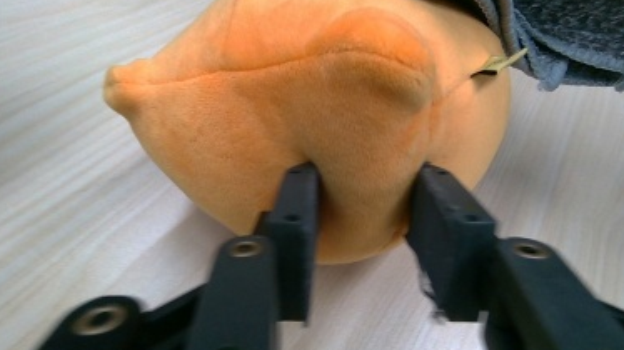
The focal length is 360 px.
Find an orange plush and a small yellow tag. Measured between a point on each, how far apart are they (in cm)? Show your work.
Orange plush: at (319, 67), depth ≈ 10.0 cm
Small yellow tag: at (496, 62), depth ≈ 11.8 cm
Gap in the image plane ≈ 5.8 cm
Depth gap = 11.8 - 10.0 = 1.8 cm
Straight-line distance = √(gap in the image plane² + depth gap²) = √(5.8² + 1.8²) = 6.1 cm
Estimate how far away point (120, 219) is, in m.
0.161
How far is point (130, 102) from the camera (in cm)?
10.9
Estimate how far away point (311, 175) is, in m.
0.093
